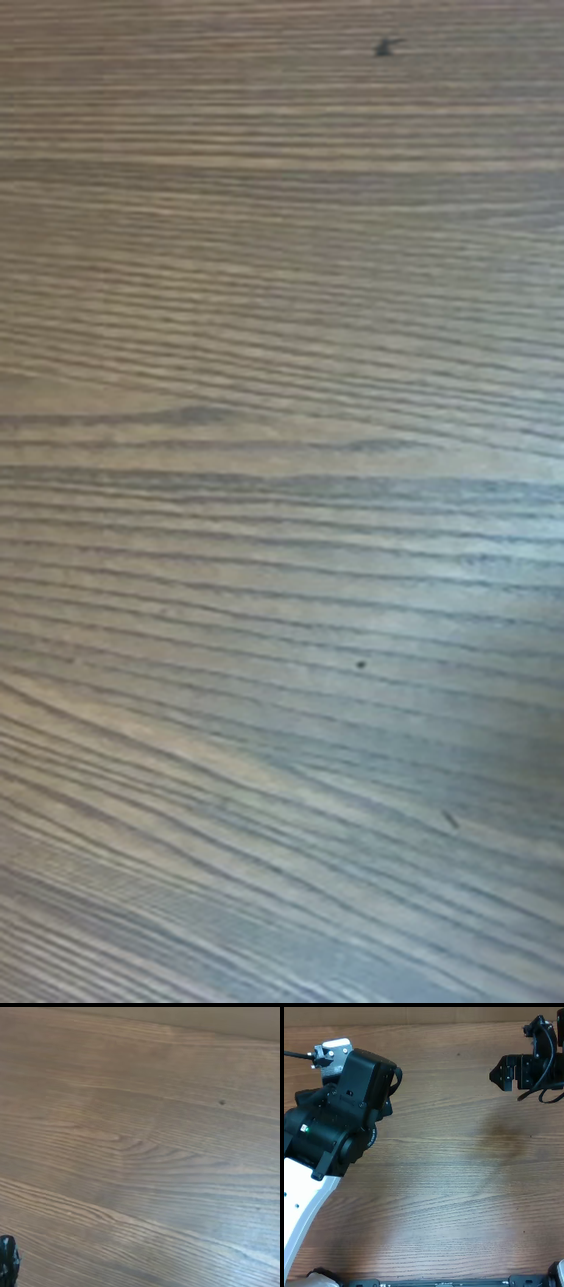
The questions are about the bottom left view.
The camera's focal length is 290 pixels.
farther object (the point at 196,1261 | the pale wall at 230,1009): the pale wall at 230,1009
the point at 182,1223 depth estimate: 41.5 centimetres
depth diff the point at 157,1071 - the point at 30,1253: 9.5 centimetres
